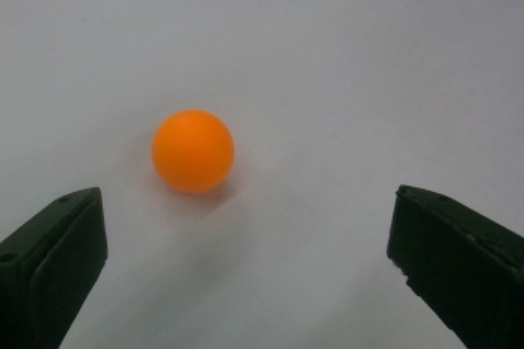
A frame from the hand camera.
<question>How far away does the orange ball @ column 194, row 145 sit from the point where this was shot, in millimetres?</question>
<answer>about 146 mm</answer>
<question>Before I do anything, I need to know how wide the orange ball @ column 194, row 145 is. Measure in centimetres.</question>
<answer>about 3.8 cm</answer>
